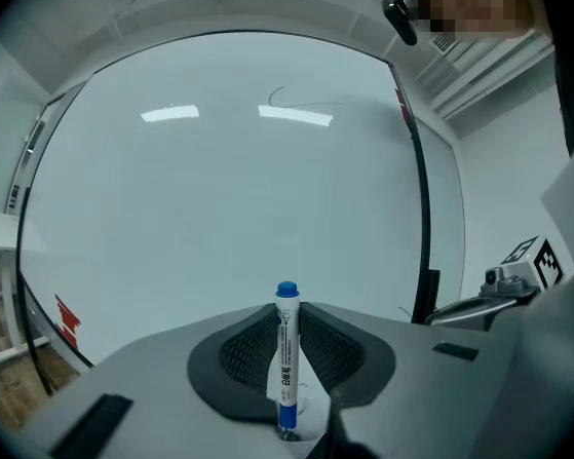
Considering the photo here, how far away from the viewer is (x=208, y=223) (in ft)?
0.572

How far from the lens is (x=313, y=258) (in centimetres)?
18.2

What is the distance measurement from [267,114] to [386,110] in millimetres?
238

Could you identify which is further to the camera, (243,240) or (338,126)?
(338,126)

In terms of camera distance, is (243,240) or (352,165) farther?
(352,165)

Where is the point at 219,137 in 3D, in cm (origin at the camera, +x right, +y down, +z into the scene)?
(-9.6, -13.2, 19.1)

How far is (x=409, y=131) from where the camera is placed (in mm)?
232

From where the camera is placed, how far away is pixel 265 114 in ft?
0.666

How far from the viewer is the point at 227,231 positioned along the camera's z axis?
17.5 cm

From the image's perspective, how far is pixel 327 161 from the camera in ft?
0.661

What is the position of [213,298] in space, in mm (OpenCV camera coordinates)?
(-87, 81, 163)

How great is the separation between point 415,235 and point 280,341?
239 millimetres

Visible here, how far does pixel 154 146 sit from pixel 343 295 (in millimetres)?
349

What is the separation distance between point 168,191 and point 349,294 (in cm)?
27.2

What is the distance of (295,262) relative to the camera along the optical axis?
0.179m

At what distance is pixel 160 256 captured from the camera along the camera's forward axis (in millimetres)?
162

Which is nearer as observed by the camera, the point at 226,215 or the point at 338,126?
the point at 226,215

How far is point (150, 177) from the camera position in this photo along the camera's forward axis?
17.2 cm

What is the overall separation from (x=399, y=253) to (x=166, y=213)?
1.063 feet

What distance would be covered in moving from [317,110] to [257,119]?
100 millimetres

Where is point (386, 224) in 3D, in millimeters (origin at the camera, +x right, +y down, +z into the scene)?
(141, -7, 198)
